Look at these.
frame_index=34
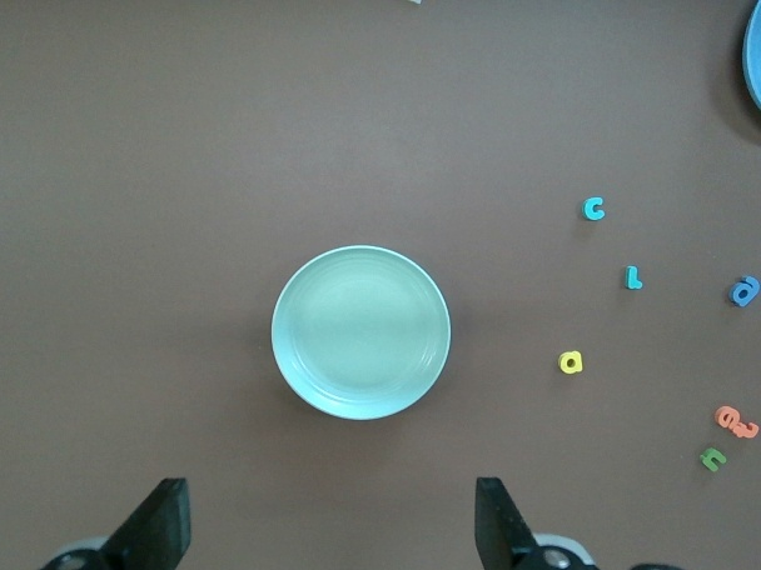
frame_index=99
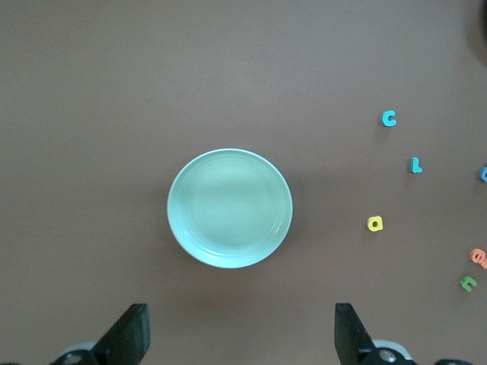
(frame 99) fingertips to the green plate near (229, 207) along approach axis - 14 inches
